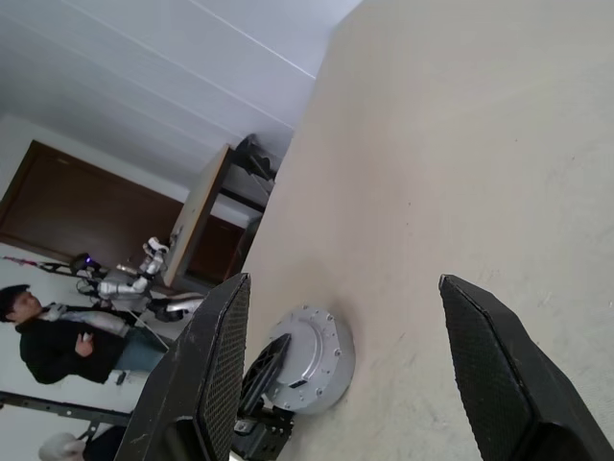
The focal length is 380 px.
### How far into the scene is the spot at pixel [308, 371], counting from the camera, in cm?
30

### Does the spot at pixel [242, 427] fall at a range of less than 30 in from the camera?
Yes.

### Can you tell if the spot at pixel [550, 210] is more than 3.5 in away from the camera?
Yes.

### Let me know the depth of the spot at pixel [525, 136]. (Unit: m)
0.24

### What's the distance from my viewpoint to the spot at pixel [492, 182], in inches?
10

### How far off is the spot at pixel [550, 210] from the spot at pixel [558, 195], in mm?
9

